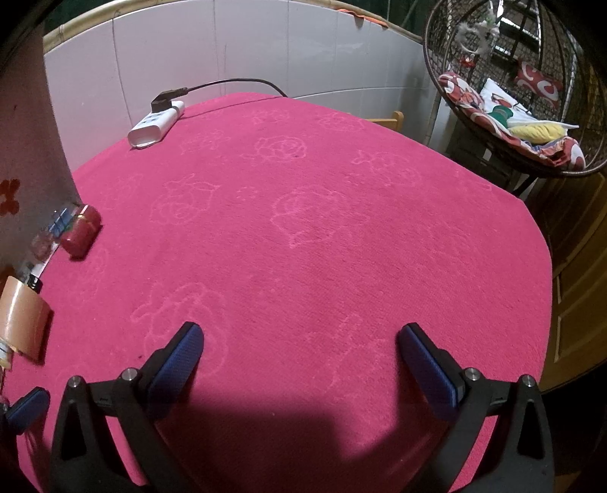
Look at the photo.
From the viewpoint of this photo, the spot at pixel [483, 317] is 9.7 cm away.
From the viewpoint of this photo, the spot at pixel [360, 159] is 18.9 cm away.
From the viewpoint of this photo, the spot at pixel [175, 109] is 27.7 cm away.
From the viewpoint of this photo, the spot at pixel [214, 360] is 9.5 cm away.
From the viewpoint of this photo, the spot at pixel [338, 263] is 12.5 cm away.
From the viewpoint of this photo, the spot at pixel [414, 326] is 9.2 cm away.
